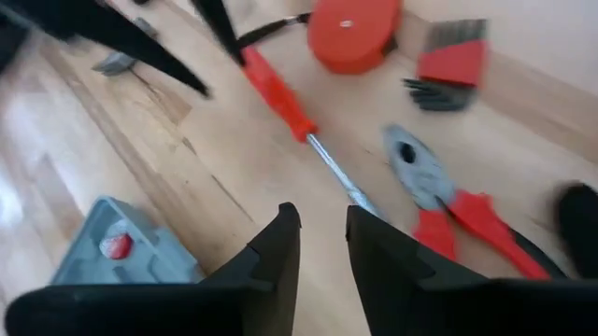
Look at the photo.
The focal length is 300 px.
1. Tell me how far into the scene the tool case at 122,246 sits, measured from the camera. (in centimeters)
24.8 cm
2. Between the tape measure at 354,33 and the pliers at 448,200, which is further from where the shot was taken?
The tape measure
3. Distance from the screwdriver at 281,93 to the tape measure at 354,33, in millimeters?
61 mm
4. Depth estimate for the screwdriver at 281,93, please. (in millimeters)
207 mm
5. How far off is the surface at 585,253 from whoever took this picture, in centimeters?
13.7 cm
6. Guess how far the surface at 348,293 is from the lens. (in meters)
0.187 m
